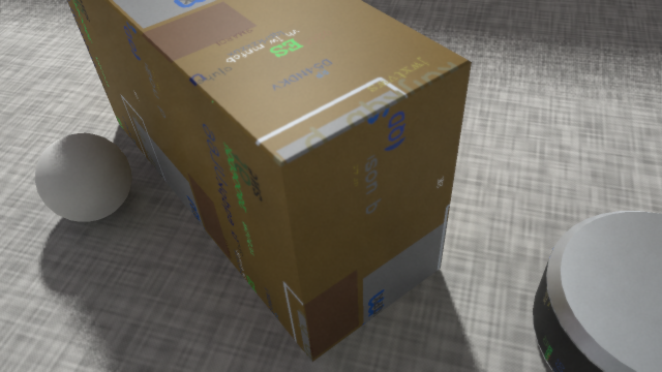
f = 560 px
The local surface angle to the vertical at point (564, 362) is 0°.
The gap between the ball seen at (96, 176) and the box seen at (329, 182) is 0.5 inches.
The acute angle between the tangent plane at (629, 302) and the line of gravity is 90°.
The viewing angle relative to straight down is 44°.
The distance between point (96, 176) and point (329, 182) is 5.7 inches.
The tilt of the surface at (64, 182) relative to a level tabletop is 51°.
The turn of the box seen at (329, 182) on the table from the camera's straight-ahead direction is 35°.
